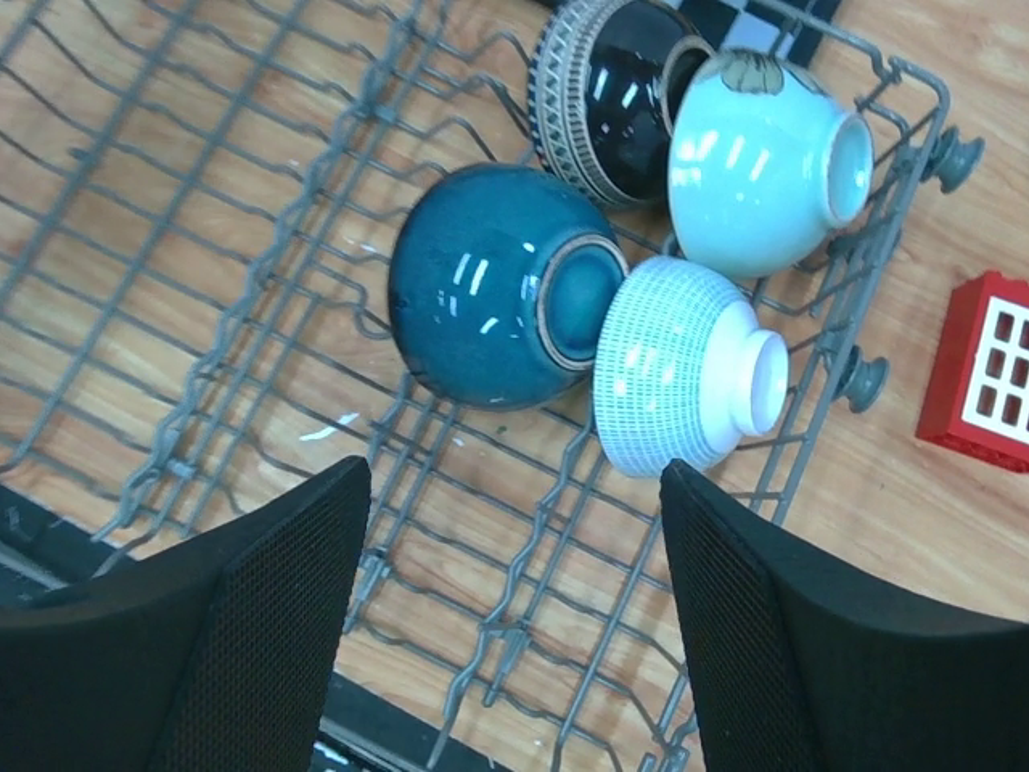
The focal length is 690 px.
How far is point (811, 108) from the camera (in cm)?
31.1
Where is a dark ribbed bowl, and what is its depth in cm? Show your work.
Position in the image: (605, 97)
Endpoints: (530, 70), (671, 116)
Size in the image = √((671 − 530)² + (116 − 70)²) = 148 px
Real size ≈ 7.1 cm
Distance from the camera = focal length × real size / size in the image = 690 × 7.1 / 148 = 33.1 cm
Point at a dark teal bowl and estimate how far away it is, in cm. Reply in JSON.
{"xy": [500, 306], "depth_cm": 28.9}
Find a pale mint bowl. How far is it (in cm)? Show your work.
Position in the image: (758, 161)
Endpoints: (672, 132), (857, 215)
Size in the image = √((857 − 672)² + (215 − 132)²) = 203 px
Real size ≈ 9.9 cm
Distance from the camera = focal length × real size / size in the image = 690 × 9.9 / 203 = 33.7 cm
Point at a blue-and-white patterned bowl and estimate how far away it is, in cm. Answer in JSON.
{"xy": [677, 367], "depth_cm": 29.7}
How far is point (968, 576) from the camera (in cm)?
38.6
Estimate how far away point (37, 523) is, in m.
0.373
